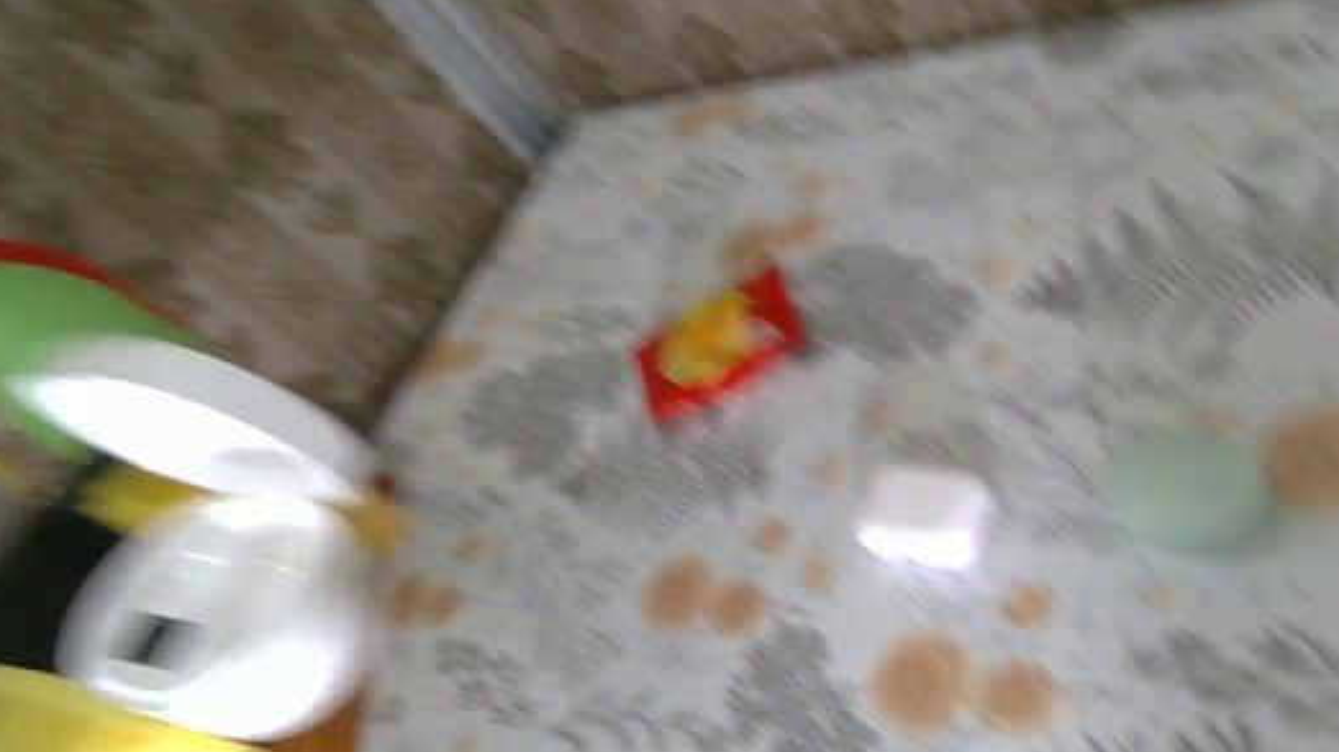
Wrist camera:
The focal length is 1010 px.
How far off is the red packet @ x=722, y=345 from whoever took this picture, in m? 0.561 m
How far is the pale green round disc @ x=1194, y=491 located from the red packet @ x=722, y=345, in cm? 28.1 cm
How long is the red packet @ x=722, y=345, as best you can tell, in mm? 101 mm
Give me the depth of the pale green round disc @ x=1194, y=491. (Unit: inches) 14.3 in
